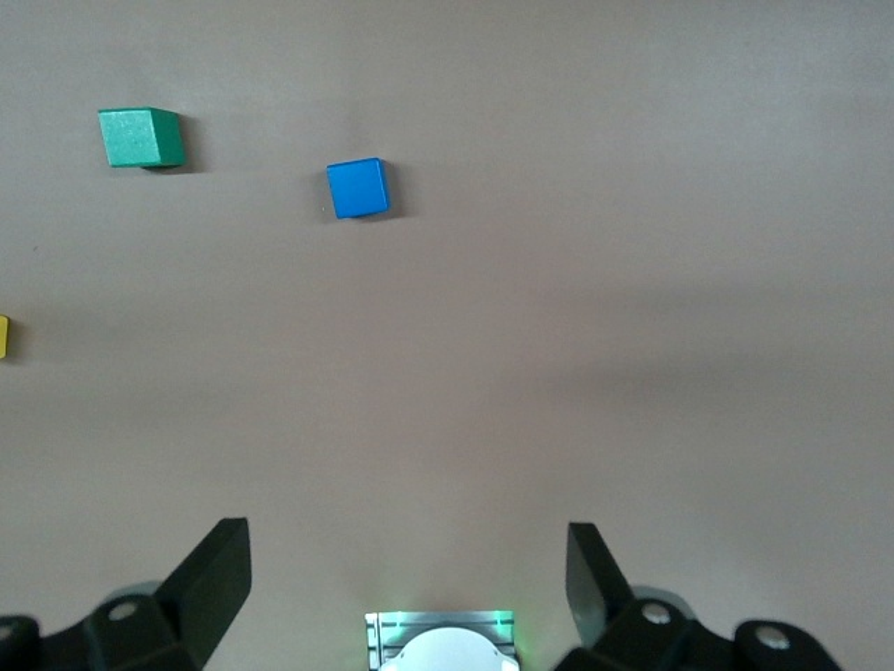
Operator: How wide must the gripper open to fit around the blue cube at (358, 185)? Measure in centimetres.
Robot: 5.2 centimetres.
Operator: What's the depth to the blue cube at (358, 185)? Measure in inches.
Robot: 19.9 inches.
